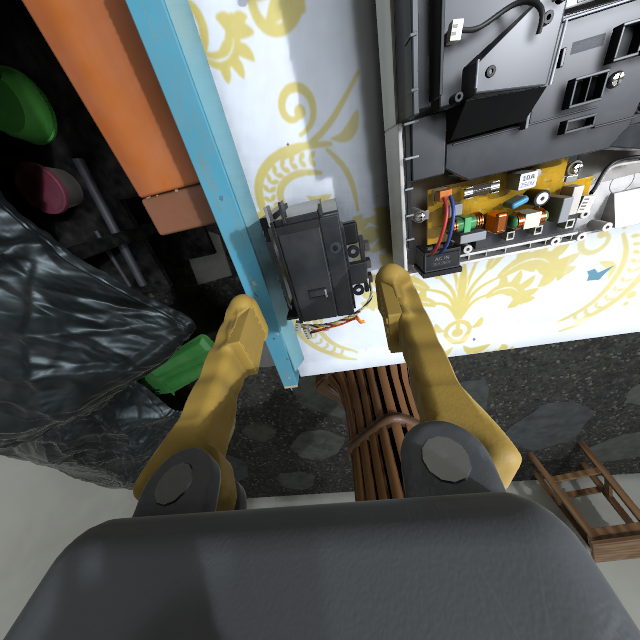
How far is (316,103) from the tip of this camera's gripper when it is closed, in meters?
0.129

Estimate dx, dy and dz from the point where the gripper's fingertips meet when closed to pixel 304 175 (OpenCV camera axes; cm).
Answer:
(-1.0, -9.5, 3.7)

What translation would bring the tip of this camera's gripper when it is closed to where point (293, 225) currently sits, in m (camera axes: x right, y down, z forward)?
(-0.013, -0.041, -0.009)

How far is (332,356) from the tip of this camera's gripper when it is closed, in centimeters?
13.5

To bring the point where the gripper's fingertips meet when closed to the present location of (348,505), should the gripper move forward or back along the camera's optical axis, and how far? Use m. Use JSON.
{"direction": "back", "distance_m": 0.095}

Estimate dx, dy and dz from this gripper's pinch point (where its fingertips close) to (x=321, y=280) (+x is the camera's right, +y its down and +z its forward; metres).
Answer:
(0.002, -0.014, 0.008)

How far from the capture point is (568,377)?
3.940 ft

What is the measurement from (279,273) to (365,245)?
0.190ft

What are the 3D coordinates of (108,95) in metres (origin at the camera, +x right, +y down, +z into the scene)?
(-0.142, -0.151, 0.162)

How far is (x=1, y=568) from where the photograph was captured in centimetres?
99.0

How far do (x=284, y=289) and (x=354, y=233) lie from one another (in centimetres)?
5.7

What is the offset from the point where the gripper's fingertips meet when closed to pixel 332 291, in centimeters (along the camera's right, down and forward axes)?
(0.9, -0.8, 1.2)

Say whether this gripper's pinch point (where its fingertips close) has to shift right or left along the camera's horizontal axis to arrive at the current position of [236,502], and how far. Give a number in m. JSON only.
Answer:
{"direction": "left", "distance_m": 0.023}

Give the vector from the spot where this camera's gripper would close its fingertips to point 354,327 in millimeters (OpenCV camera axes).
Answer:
(36, 17, 106)

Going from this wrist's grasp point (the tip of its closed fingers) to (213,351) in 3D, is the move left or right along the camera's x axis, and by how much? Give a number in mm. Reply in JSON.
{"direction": "left", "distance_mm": 45}

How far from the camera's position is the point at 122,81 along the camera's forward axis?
158mm

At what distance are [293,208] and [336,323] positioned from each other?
8.2 centimetres

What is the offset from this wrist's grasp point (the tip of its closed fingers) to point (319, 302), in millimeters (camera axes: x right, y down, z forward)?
(1, -2, 16)

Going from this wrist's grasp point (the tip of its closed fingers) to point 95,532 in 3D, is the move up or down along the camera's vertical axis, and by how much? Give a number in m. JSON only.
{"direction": "down", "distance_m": 0.049}

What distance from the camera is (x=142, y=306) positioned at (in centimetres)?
36.2
